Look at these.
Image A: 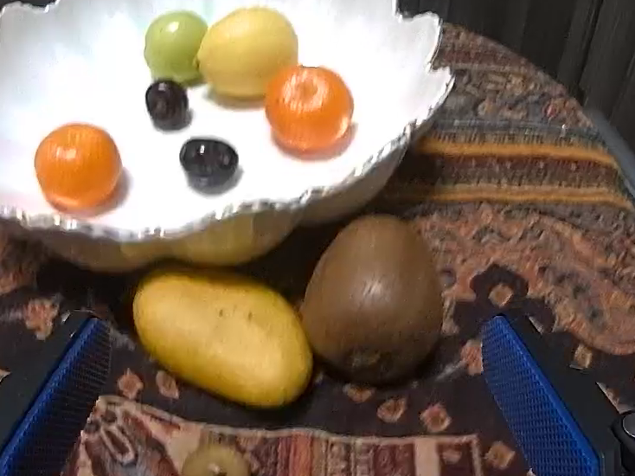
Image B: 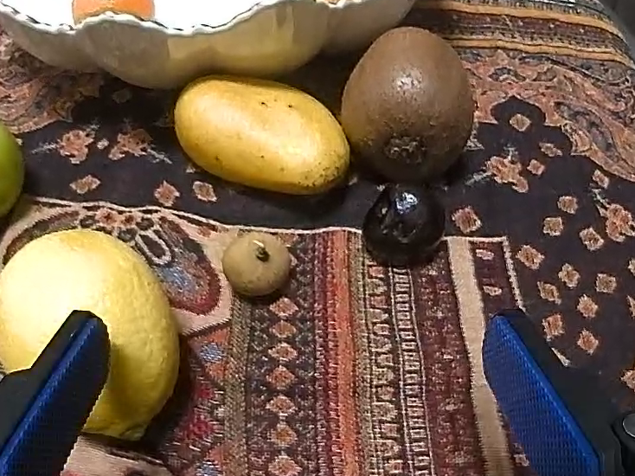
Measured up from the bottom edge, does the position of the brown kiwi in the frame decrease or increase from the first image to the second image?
Increase.
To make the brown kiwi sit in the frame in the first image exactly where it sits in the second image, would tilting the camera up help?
No.
